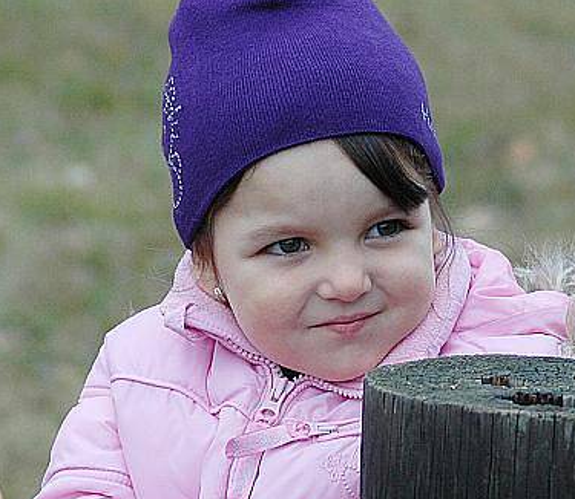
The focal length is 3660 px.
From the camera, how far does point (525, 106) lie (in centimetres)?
1671

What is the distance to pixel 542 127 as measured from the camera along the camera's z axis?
16.3 meters

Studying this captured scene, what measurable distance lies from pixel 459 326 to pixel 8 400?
6031 millimetres

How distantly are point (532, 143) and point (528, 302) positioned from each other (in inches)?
436

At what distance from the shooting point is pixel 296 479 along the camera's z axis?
181 inches

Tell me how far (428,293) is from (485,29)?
13.7 metres

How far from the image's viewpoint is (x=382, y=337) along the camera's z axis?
468cm

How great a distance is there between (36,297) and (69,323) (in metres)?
0.32

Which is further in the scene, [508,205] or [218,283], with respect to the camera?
[508,205]

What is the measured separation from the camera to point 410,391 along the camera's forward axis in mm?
3814

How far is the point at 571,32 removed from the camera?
18533mm

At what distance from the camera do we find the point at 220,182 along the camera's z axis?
15.3 feet

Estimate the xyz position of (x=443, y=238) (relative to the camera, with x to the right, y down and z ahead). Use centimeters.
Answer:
(21, -2, 498)

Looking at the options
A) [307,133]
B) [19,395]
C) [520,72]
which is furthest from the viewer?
[520,72]

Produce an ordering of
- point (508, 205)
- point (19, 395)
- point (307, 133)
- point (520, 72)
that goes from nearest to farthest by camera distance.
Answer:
point (307, 133)
point (19, 395)
point (508, 205)
point (520, 72)

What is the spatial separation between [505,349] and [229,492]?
435 millimetres

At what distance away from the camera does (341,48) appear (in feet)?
15.5

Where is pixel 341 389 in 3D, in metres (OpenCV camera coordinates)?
(0.07, 0.18, 4.75)

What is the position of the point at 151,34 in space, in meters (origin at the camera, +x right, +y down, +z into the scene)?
(-0.65, -1.02, 17.34)

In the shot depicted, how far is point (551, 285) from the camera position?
5.13m

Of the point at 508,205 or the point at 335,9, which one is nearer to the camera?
the point at 335,9

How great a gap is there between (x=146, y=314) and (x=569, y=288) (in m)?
0.59

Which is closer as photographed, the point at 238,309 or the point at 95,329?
the point at 238,309
